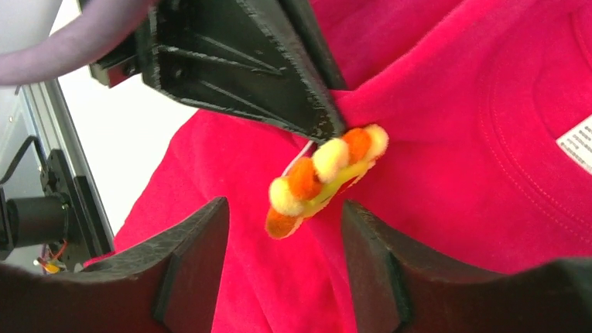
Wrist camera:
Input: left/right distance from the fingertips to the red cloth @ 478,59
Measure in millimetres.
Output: From here, 98 millimetres right.
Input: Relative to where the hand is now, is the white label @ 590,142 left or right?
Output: From what I can see, right.
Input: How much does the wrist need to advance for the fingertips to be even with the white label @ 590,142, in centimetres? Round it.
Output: I'd say 2 centimetres.
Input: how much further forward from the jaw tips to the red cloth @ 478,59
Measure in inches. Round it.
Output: Still 3 inches.
